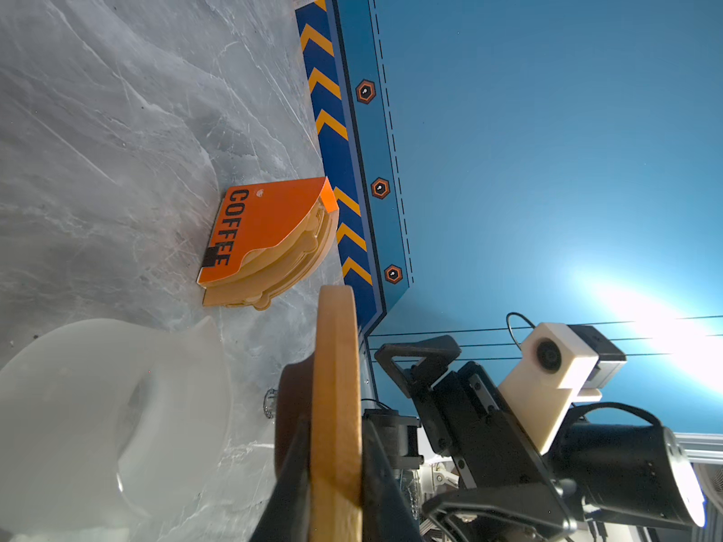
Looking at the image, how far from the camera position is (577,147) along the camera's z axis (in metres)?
0.634

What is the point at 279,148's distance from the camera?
0.465 m

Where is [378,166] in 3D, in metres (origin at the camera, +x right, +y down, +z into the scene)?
(0.037, -0.226, 0.701)

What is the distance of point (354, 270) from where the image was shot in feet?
2.539

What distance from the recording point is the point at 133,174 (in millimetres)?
221

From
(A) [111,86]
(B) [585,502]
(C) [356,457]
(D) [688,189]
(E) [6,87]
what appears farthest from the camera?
(D) [688,189]

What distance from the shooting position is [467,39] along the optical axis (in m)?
0.613

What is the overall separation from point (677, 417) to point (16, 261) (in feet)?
3.595

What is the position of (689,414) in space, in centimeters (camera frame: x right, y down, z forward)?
(70.5, 29.0, 73.0)

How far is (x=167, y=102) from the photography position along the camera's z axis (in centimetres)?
25.9

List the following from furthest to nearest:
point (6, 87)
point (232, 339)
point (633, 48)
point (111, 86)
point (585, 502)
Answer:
point (633, 48) > point (232, 339) > point (585, 502) > point (111, 86) > point (6, 87)

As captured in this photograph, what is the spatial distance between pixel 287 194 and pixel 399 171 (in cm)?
45.0

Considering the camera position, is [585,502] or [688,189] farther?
[688,189]

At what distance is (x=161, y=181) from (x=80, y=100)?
0.234ft

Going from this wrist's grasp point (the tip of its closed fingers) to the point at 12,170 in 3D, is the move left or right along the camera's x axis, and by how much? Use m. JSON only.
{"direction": "left", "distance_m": 0.184}

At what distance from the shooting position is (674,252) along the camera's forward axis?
2.151 ft

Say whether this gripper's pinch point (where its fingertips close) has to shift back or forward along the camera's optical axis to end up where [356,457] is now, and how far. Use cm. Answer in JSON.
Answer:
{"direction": "back", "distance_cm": 2.0}

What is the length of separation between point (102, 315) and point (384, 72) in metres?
0.665

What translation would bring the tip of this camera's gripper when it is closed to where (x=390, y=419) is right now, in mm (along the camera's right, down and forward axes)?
(51, 161, 375)

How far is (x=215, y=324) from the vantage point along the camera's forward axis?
29.3 centimetres

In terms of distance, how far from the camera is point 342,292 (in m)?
0.102

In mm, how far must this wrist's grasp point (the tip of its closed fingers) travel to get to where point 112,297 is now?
198

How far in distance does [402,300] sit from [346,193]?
28.2cm

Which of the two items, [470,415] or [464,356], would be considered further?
[464,356]

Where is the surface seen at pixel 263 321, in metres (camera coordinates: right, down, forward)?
(-0.125, 0.060, 0.376)

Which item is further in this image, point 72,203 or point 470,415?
point 470,415

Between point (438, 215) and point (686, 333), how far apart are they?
547 mm
